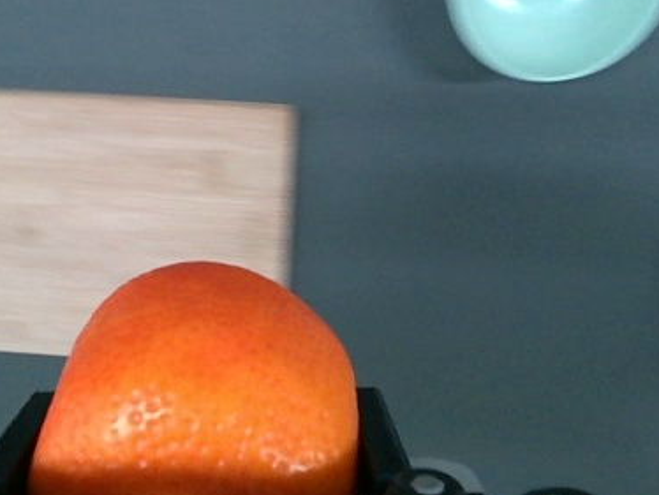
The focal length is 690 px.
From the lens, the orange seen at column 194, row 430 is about 11.4 cm away.
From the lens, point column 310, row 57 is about 49.8 cm away.
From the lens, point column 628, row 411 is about 65.7 cm away.
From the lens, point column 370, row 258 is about 57.6 cm away.
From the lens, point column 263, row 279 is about 14.8 cm away.
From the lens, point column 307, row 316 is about 14.2 cm away.
